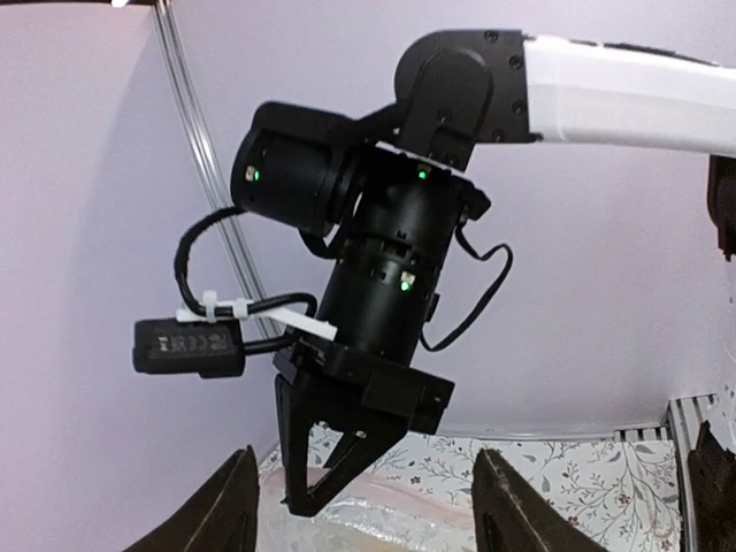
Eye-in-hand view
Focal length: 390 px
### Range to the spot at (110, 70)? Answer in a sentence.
The depth is 53.4 cm.

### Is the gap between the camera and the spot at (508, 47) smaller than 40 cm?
Yes.

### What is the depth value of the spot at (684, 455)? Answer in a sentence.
The depth is 37.5 cm.

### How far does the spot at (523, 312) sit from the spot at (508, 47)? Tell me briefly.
Around 45.2 cm.

